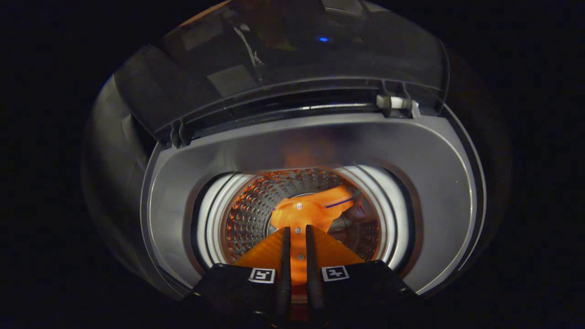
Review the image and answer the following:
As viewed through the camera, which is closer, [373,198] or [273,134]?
[273,134]

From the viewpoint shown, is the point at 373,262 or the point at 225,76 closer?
the point at 373,262

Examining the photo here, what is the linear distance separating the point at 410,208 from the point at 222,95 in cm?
22.0

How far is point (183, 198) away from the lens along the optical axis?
0.16m

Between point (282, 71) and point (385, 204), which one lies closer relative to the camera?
point (282, 71)

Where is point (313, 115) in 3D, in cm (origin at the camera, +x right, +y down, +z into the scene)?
(1.3, -4.9, 10.8)

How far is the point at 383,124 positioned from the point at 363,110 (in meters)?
0.02

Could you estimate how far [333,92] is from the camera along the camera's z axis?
0.10 meters

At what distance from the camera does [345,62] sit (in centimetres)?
7.7

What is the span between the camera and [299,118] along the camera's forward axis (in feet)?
0.36

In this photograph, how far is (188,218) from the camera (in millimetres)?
155

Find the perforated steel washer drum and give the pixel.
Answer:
[256,214]

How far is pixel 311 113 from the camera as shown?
0.362 feet

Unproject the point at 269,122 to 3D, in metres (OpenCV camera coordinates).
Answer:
(-0.022, -0.046, 0.116)

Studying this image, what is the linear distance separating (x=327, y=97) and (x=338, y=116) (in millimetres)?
23

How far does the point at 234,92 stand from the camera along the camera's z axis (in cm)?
10.2

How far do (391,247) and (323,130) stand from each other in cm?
15.3

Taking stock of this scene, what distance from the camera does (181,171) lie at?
0.15 metres
